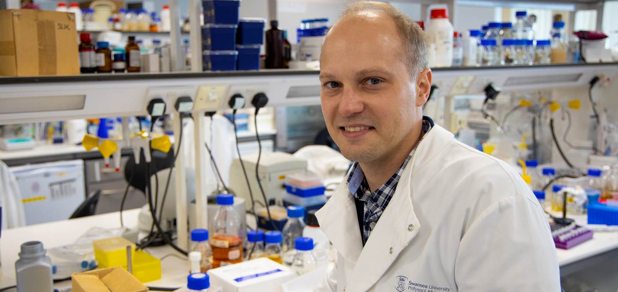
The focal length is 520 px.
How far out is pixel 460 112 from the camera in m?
4.04

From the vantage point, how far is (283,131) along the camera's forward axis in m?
5.66

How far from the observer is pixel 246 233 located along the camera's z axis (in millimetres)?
2111

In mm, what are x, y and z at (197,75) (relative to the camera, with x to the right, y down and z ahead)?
(-395, -252, 1854)

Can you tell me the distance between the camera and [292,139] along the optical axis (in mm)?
5984

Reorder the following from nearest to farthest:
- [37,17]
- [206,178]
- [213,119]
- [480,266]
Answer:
[480,266] < [37,17] < [206,178] < [213,119]

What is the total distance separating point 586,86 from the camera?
3.33m

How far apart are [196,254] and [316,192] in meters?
0.75

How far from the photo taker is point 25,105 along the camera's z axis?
5.25ft

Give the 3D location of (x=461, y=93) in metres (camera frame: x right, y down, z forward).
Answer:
(0.81, -0.28, 2.76)

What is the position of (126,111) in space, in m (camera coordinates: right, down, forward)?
(-0.63, -0.12, 1.79)

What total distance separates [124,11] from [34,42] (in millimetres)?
3868

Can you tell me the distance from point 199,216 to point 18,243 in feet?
2.70

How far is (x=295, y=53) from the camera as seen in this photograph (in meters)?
2.39

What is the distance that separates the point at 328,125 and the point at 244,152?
3.86 m

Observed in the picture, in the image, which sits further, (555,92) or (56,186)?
(56,186)

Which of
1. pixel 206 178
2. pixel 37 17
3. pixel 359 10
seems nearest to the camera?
pixel 359 10

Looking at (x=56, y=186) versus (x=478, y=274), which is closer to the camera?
(x=478, y=274)

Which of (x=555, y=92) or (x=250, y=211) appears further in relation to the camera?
(x=555, y=92)

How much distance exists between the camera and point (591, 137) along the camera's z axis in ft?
11.0

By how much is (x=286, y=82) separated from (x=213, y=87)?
1.05 ft

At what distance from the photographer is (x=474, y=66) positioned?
263 centimetres

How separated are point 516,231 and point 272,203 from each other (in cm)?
153
